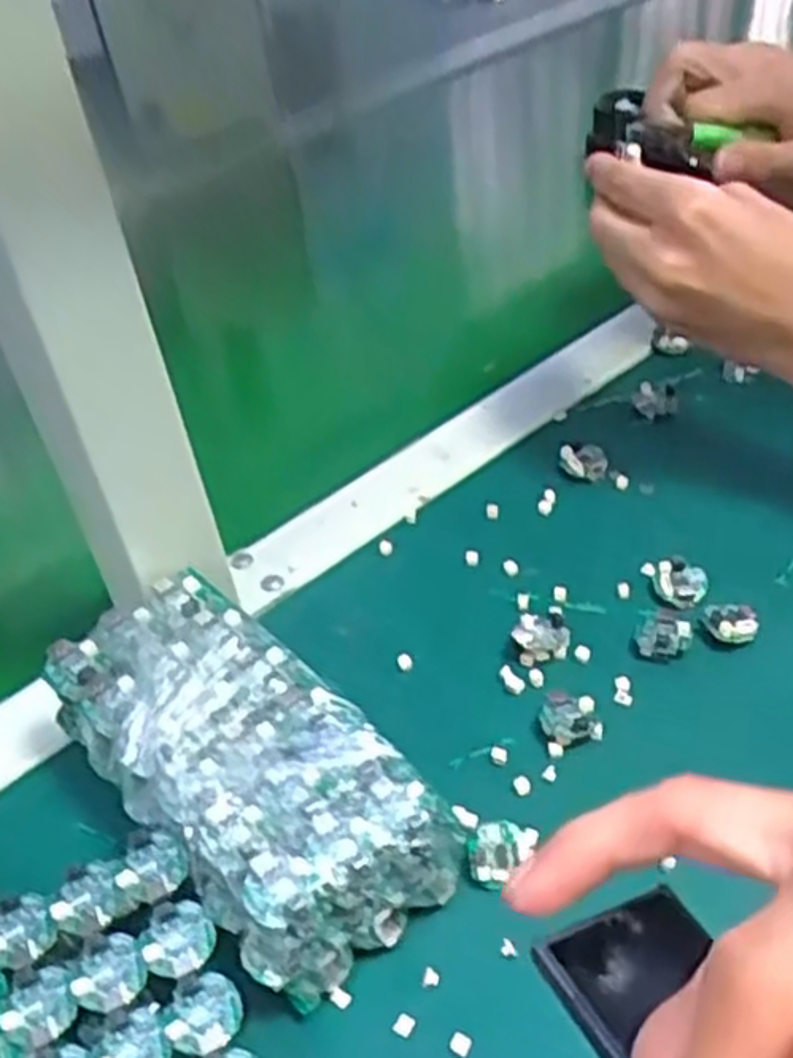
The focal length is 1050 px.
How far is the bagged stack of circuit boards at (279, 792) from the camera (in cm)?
39.5
